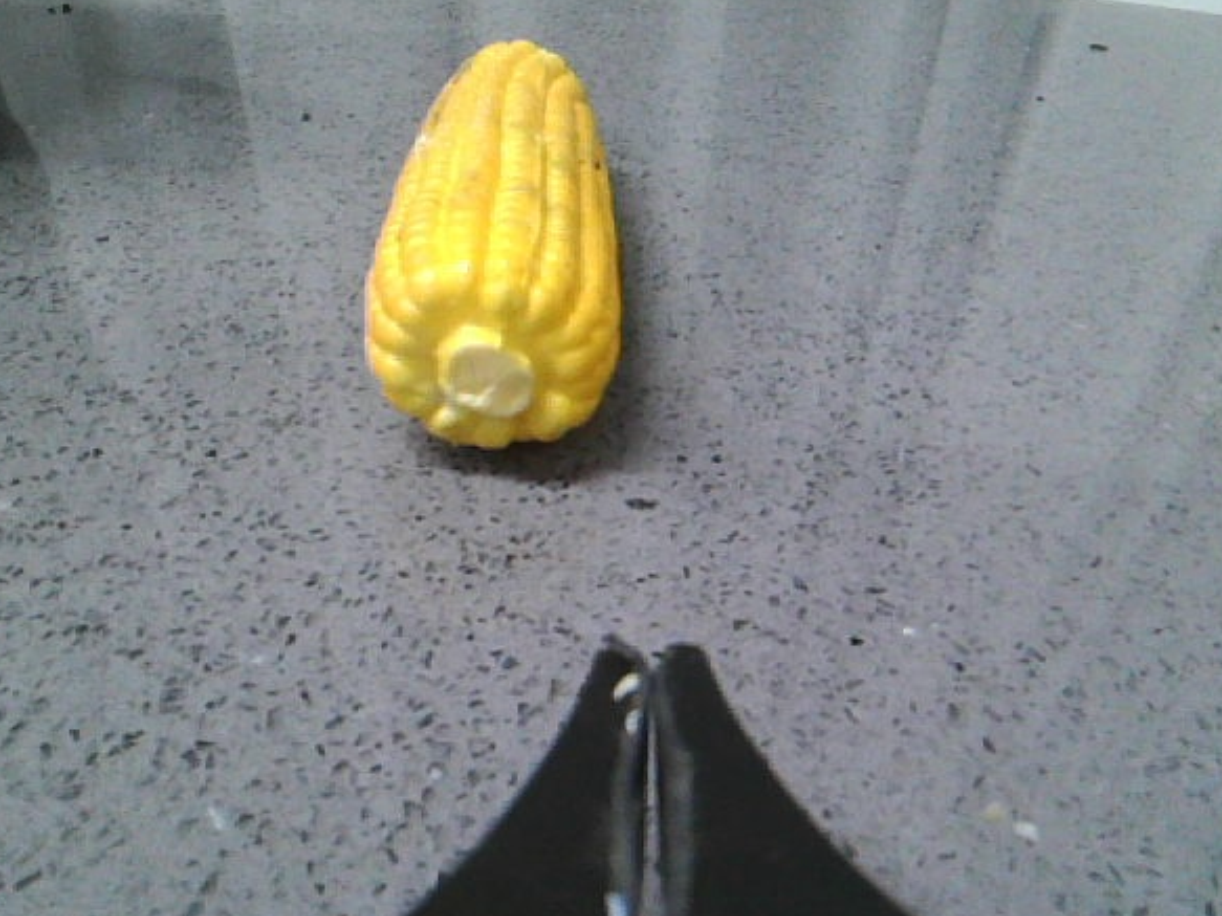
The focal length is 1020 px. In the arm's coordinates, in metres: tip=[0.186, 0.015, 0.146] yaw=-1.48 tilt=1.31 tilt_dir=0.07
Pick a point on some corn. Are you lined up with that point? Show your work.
Corn: pixel (491, 298)
Spot straight below the gripper: (638, 907)
Gap right in the picture ≈ -0.027 m
Gap up in the picture ≈ 0.086 m
Picture right, in the arm's axes = (cos(yaw), sin(yaw)) = (cos(-1.48), sin(-1.48)) = (0.091, -0.996)
Picture up, in the arm's axes = (-sin(yaw), cos(yaw)) = (0.996, 0.091)
Move = gap right × picture right + gap up × picture up = -0.027 × (0.091, -0.996) + 0.086 × (0.996, 0.091) = (0.083, 0.035) m
Target = tip + move = (0.186, 0.015) + (0.083, 0.035) = (0.269, 0.050) m
Length of the move = √(0.083² + 0.035²) = 0.090 m
Lined up (within 0.02 m)? 0.090 ≥ 0.02, so no
